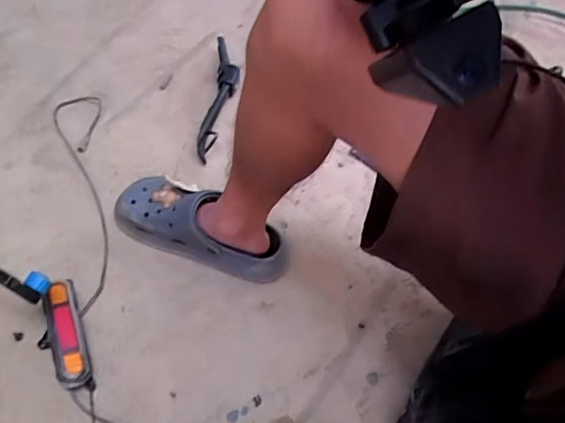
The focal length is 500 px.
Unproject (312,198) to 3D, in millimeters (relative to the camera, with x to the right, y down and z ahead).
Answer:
(48, -21, 839)

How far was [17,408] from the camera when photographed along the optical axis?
61.7cm

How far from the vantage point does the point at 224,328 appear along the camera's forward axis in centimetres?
70.3

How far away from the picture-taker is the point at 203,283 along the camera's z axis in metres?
0.74

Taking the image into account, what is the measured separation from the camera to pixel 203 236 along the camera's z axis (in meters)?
0.71

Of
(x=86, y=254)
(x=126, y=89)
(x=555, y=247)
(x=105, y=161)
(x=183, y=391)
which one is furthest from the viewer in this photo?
(x=126, y=89)

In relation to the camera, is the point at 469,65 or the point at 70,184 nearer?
the point at 469,65

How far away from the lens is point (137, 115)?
3.022 ft

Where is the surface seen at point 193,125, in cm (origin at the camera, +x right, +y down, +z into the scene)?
(-16.9, -16.0, 92.9)

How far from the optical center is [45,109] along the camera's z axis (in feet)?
2.94

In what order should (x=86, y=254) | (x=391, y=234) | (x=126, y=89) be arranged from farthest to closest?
(x=126, y=89) → (x=86, y=254) → (x=391, y=234)

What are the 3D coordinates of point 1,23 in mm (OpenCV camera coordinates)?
(-598, -399, 1030)

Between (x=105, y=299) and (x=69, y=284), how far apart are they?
0.185ft

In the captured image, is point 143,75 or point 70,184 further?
point 143,75

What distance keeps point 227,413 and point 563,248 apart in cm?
44.6

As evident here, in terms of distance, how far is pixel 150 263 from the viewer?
2.490 feet

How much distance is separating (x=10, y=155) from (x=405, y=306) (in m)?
0.70

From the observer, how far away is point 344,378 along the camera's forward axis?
68.8cm

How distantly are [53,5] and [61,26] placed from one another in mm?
63

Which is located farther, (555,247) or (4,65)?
(4,65)

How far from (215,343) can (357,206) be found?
33.1cm

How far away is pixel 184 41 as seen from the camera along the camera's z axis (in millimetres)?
1070

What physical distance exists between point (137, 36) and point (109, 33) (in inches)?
2.85
